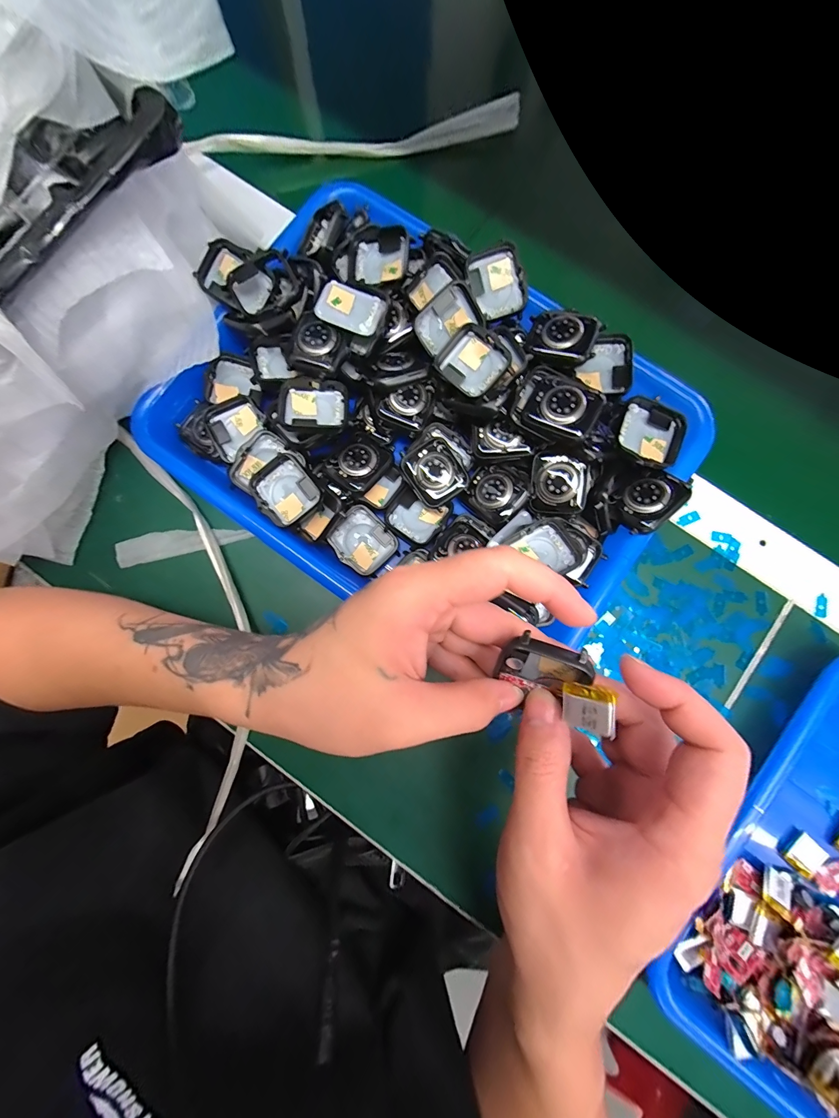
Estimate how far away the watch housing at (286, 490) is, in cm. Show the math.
Edges: (264, 466), (305, 518)
True span ≈ 4.4 cm
Span in pixels = √((305 − 264)² + (518 − 466)²) = 66 px
Focal length ≈ 360 px
Depth = focal length × true span / span in pixels = 360 × 4.4 / 66 = 24.0 cm
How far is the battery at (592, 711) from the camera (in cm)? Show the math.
Edges: (597, 685), (597, 739)
True span ≈ 2.1 cm
Span in pixels = 739 − 685 = 54 px
Depth = focal length × true span / span in pixels = 360 × 2.1 / 54 = 14.0 cm
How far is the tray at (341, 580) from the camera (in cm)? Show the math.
Edges: (216, 310), (623, 577)
True span ≈ 33.5 cm
Span in pixels = √((623 − 216)² + (577 − 310)²) = 487 px
Depth = focal length × true span / span in pixels = 360 × 33.5 / 487 = 24.8 cm
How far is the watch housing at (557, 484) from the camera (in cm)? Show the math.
Edges: (564, 454), (564, 515)
True span ≈ 4.0 cm
Span in pixels = 515 − 454 = 61 px
Depth = focal length × true span / span in pixels = 360 × 4.0 / 61 = 23.6 cm
